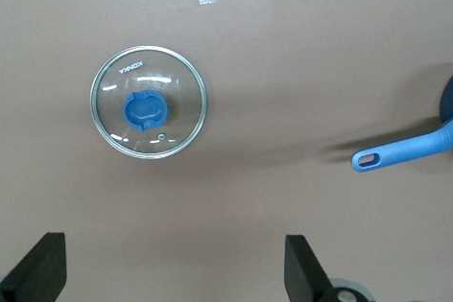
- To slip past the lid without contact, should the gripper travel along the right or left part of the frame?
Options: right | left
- right
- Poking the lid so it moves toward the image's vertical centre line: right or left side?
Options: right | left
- left
